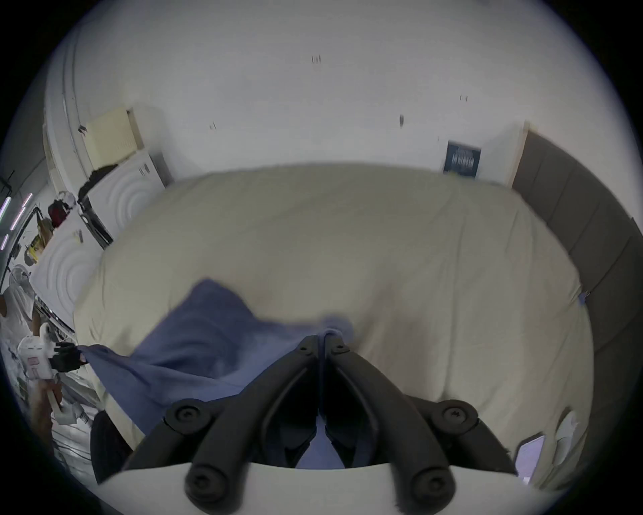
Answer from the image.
pixel (x=433, y=304)-pixel (x=437, y=138) closer to camera = pixel (x=433, y=304)
camera-nearest of pixel (x=468, y=301) and pixel (x=409, y=244) = pixel (x=468, y=301)
pixel (x=374, y=270) rearward offset from pixel (x=415, y=308) (cm) = 6
sensor-to-pixel (x=297, y=263) distance (cm) = 38
true distance pixel (x=297, y=263) to pixel (x=409, y=244) (cm) = 24
